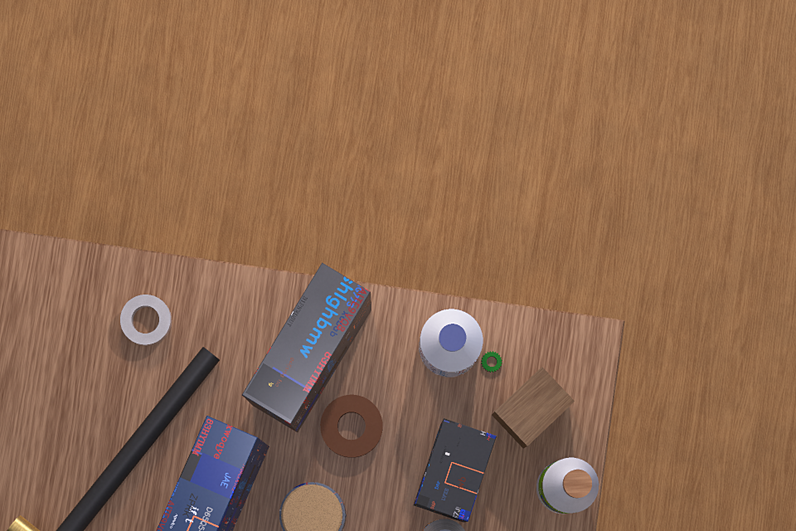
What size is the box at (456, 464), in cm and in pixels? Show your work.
True size: about 9.8 cm
Endpoints: (440, 513), (469, 427)
Size in the image = sqrt((469 - 440)^2 + (513 - 427)^2) = 91 px
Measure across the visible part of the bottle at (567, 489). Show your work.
True size: about 5.9 cm
Endpoints: (567, 458), (567, 513)
Size in the image = 513 - 458 = 55 px
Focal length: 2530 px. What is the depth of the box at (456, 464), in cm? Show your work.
Distance = focal length * true size / size in the image = 2530 * 9.8 / 91 = 272.5 cm
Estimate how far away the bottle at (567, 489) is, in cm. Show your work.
Distance = focal length * true size / size in the image = 2530 * 5.9 / 55 = 271.4 cm
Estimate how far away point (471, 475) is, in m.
2.729
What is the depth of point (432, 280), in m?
3.637
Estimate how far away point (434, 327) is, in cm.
279.8
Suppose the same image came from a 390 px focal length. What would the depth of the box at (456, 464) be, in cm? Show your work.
Distance = focal length * true size / size in the image = 390 * 9.8 / 91 = 42.0 cm
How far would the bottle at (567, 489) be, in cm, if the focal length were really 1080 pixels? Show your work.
Distance = focal length * true size / size in the image = 1080 * 5.9 / 55 = 115.9 cm
